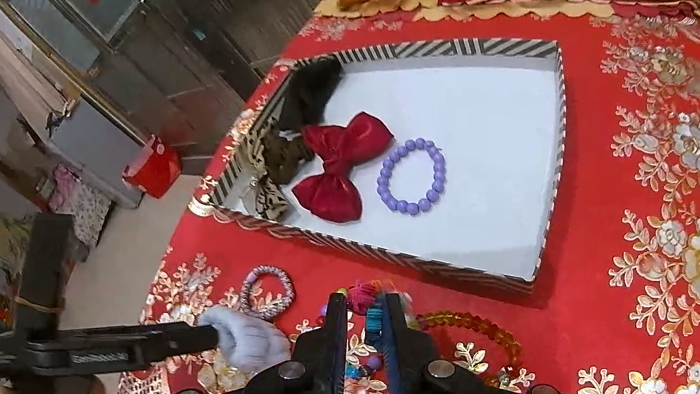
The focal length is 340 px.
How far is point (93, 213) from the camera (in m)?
2.54
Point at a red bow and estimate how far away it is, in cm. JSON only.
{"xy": [330, 197], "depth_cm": 29.4}
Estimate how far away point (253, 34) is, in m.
1.01
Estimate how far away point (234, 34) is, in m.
1.03
